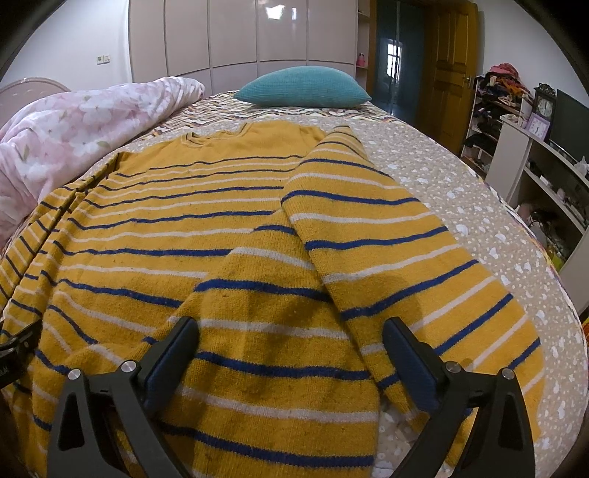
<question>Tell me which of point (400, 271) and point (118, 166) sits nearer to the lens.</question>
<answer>point (400, 271)</answer>
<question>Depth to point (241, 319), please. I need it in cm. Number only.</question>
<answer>9.8</answer>
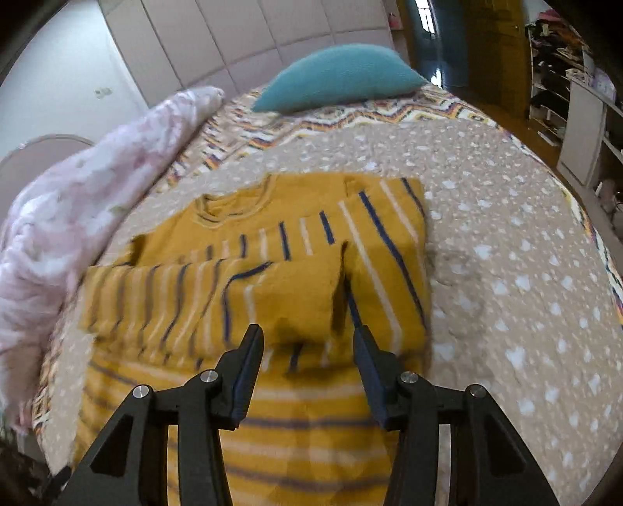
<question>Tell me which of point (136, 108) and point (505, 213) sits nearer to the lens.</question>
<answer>point (505, 213)</answer>
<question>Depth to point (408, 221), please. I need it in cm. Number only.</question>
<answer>17.2</answer>
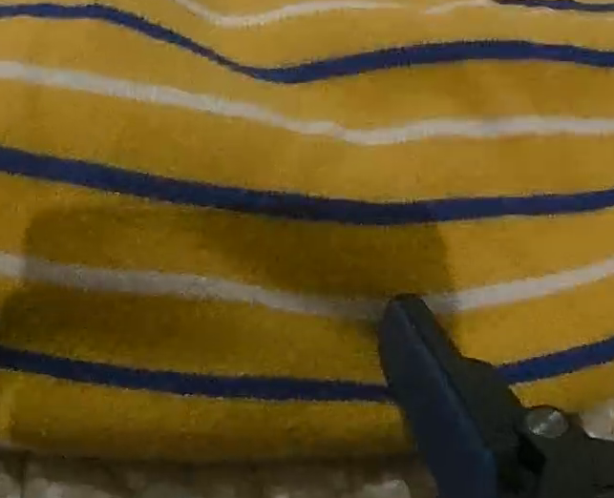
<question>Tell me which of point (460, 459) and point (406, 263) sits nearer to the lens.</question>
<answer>point (460, 459)</answer>
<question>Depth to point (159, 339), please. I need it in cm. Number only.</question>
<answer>10.5</answer>
